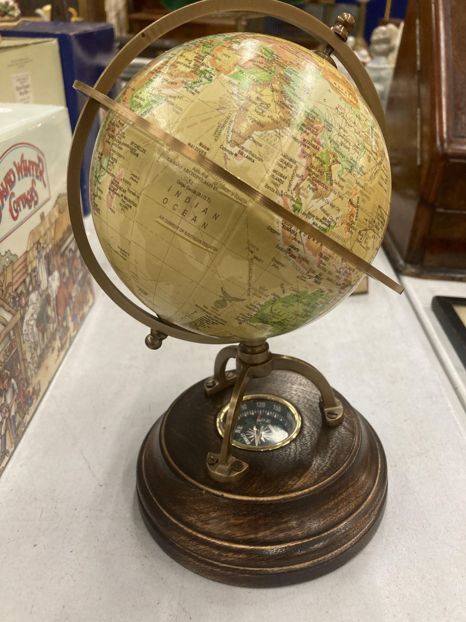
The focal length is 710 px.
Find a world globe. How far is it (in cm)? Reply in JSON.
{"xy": [214, 219], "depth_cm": 29.3}
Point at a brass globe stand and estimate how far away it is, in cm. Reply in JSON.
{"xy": [246, 371], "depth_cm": 37.3}
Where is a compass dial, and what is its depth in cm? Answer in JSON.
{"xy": [263, 423], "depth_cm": 39.7}
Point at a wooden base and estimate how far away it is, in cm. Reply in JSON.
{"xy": [271, 500], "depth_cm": 35.5}
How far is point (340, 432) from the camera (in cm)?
39.4
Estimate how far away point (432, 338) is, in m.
0.52
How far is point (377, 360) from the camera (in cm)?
49.9
